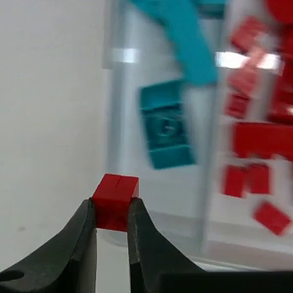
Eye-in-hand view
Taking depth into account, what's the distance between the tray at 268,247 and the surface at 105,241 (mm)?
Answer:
~143 mm
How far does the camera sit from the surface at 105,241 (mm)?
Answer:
~325 mm
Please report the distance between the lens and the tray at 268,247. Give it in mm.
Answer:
~278 mm
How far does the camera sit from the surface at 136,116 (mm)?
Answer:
~294 mm
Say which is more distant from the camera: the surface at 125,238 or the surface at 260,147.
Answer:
the surface at 125,238
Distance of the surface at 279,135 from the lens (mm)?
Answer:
~235 mm
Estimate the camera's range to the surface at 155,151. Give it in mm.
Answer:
~248 mm
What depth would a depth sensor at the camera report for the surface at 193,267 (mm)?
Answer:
~84 mm
